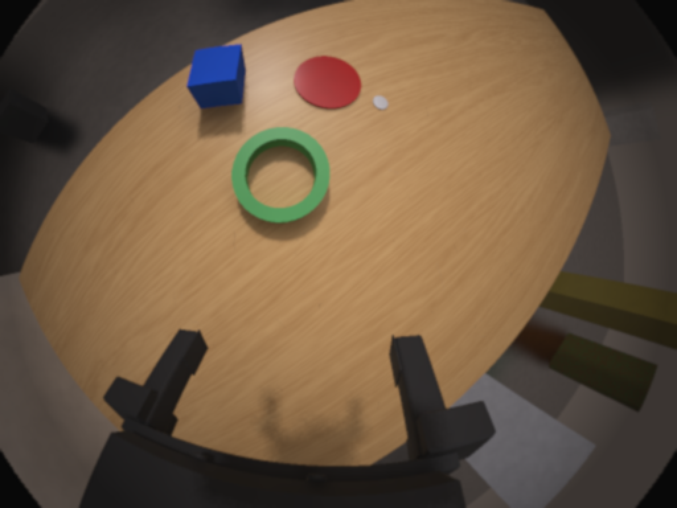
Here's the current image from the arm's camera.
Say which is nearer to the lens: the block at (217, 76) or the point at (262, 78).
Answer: The block at (217, 76).
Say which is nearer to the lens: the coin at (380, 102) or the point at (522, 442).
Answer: The coin at (380, 102).
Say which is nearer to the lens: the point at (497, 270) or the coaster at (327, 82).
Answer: The coaster at (327, 82).
